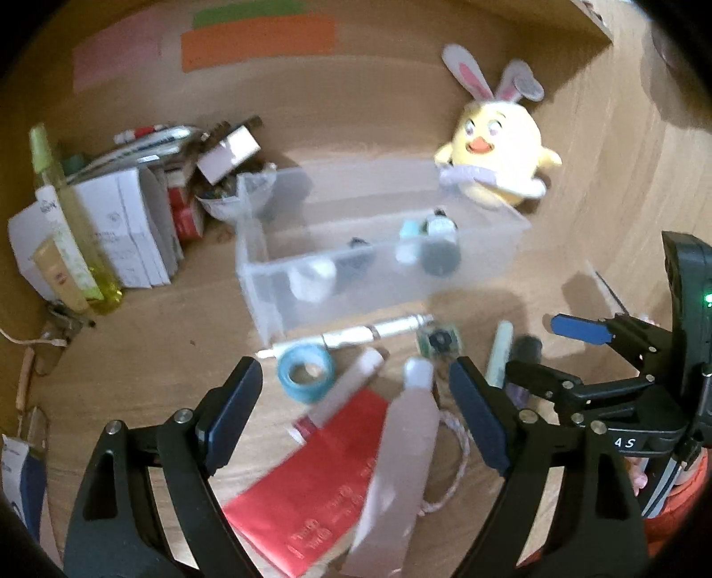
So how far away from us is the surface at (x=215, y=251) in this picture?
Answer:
roughly 0.285 m
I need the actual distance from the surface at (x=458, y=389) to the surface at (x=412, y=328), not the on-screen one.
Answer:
roughly 0.118 m
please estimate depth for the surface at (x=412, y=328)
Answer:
roughly 0.218 m
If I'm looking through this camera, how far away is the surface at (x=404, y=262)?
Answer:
roughly 0.199 m
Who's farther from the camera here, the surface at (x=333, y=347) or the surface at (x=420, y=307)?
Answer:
the surface at (x=420, y=307)
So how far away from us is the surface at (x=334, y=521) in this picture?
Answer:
roughly 0.100 m
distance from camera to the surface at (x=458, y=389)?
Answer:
roughly 0.100 m
